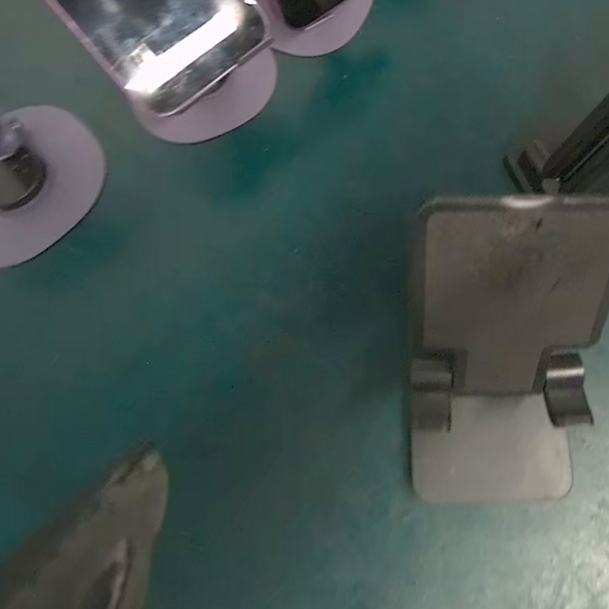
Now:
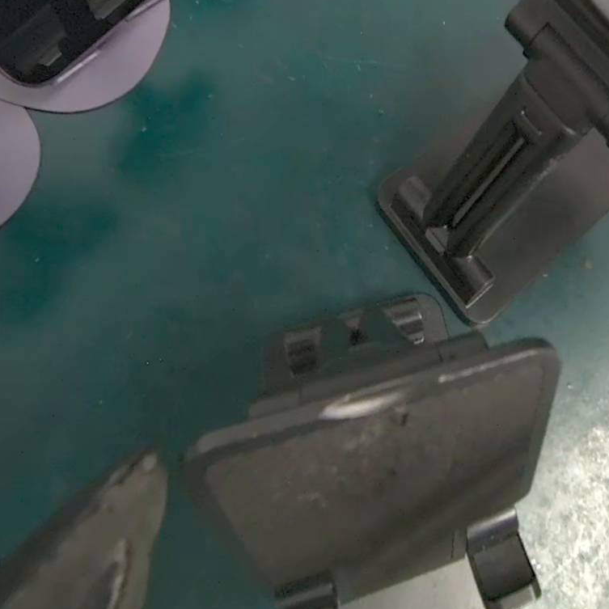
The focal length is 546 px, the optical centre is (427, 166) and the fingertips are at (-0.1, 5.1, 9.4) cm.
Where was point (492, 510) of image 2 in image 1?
[569, 361]
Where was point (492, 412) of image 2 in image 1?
[588, 244]
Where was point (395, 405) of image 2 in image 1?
[537, 210]
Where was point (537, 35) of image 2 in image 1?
out of view
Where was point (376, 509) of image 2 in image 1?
[502, 301]
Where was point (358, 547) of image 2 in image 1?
[481, 335]
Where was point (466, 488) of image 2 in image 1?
[559, 314]
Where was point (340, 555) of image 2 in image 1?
[469, 338]
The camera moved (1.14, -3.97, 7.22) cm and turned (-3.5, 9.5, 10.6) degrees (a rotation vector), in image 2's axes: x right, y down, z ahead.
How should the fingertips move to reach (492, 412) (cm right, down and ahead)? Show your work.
In image 1: (588, 244)
Lens distortion: small
With the camera's turn undone = (588, 244) rotated by (3.5, -9.5, -10.6) degrees = (501, 187)
Parallax in y = 187 - 412 = -225 px
Pixels from centre = 187 - 166 = 21 px
Depth = (focal length × move down - pixels from centre × move ahead) / parallax = (546 × (-3.97) - 21 × 7.22) / (-225) = (-2167.62 - 151.62) / (-225) = -2319.24 / (-225) = 10.3 cm
Right of the camera ≈ 1.2 cm
Down from the camera ≈ 4.4 cm
From the fingertips = (right, down, depth) - fingertips = (1.2, 4.4, 10.3) - (-0.1, 5.1, 9.4) = (1.3, -0.7, 0.9) cm
If I closed now, would that point be between the fingertips? maybe
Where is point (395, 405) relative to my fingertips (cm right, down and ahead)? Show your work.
In image 1: (537, 210)
Lens distortion: small
With the camera's turn undone = (537, 210) rotated by (3.5, -9.5, -10.6) degrees = (448, 164)
Parallax in y = 164 - 405 = -241 px
Pixels from centre = 164 - 166 = -2 px
Depth = (focal length × move down - pixels from centre × move ahead) / parallax = (546 × (-3.97) - (-2) × 7.22) / (-241) = (-2167.62 - (-14.44)) / (-241) = -2153.18 / (-241) = 8.9 cm
Right of the camera ≈ -0.5 cm
Down from the camera ≈ 3.7 cm
From the fingertips = (right, down, depth) - fingertips = (-0.5, 3.7, 8.9) - (-0.1, 5.1, 9.4) = (-0.4, -1.4, -0.5) cm
If I closed now, would that point be between the fingertips? maybe
